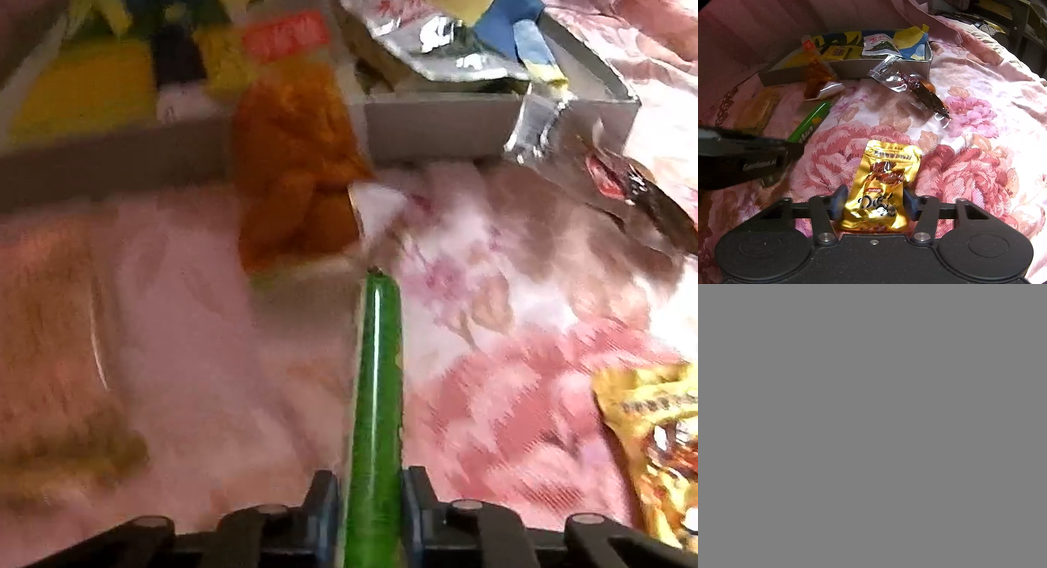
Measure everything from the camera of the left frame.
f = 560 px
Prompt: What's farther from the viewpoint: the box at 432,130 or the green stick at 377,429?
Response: box

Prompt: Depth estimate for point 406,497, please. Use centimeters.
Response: 11.4

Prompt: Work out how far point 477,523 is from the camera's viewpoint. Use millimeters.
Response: 94

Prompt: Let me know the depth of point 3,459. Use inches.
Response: 5.7

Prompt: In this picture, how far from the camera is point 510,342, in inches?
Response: 7.8

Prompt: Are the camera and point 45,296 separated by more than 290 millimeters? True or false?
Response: False.

